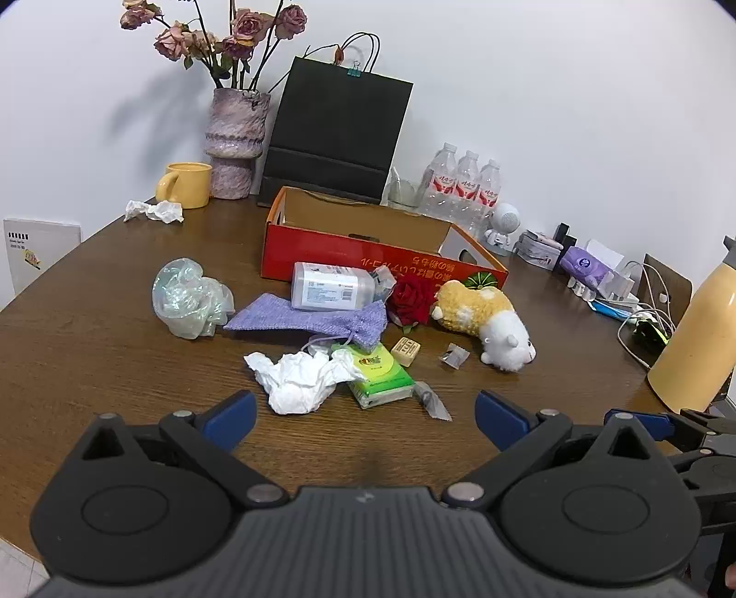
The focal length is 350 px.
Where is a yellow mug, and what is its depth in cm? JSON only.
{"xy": [185, 183], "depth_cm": 55.0}
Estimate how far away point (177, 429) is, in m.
0.080
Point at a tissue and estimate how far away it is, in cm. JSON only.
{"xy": [164, 210], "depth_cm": 50.7}
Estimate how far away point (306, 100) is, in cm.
59.8
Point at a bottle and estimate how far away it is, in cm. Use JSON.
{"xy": [438, 181], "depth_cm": 76.8}
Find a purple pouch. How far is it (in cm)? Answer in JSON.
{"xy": [366, 318], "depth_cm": 30.7}
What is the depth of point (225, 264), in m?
0.426
